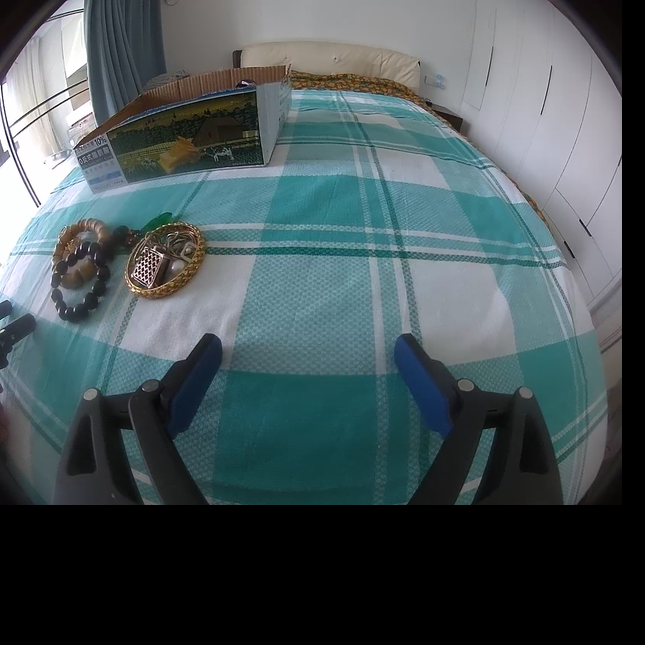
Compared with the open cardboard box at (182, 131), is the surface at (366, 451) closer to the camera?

Yes.

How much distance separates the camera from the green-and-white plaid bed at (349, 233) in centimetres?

16.5

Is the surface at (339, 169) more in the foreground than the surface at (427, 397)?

No.

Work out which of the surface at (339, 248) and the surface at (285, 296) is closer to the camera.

surface at (285, 296)

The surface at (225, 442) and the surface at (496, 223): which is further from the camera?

surface at (496, 223)

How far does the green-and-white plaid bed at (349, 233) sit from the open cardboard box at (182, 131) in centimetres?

18.9

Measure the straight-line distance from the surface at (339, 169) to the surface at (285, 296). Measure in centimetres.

14.9

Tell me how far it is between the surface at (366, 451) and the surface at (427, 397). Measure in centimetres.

4.0

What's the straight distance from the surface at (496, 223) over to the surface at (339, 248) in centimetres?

16.9

